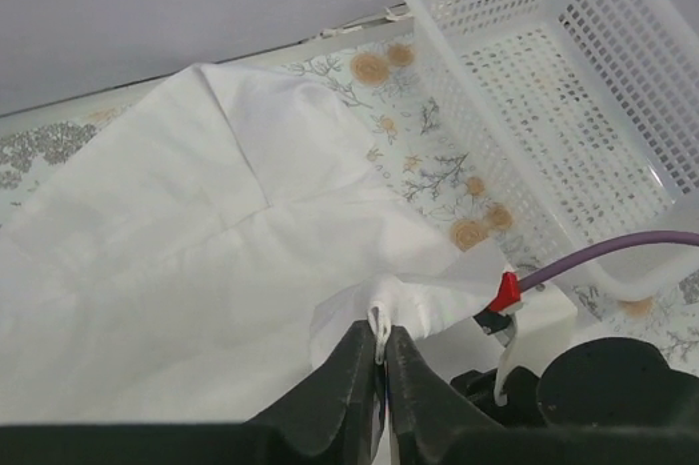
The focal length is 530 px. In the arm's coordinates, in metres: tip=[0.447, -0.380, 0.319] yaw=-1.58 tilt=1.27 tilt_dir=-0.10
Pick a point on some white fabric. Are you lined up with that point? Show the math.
White fabric: at (150, 291)
Going straight down, the gripper lands at: (379, 335)
Error right in the picture ~ -0.113 m
Error up in the picture ~ 0.101 m
Picture right, in the arm's axes = (cos(yaw), sin(yaw)) = (cos(-1.58), sin(-1.58)) = (-0.009, -1.000)
Picture up, in the arm's axes = (-sin(yaw), cos(yaw)) = (1.000, -0.009)
Move = error right * picture right + error up * picture up = -0.113 * (-0.009, -1.000) + 0.101 * (1.000, -0.009) = (0.102, 0.112) m
Goal = tip + move = (0.447, -0.380) + (0.102, 0.112) = (0.549, -0.268) m
Distance to move = sqrt(0.102**2 + 0.112**2) = 0.151 m
Lined up (within 0.02 m)? 0.151 >= 0.02, so no
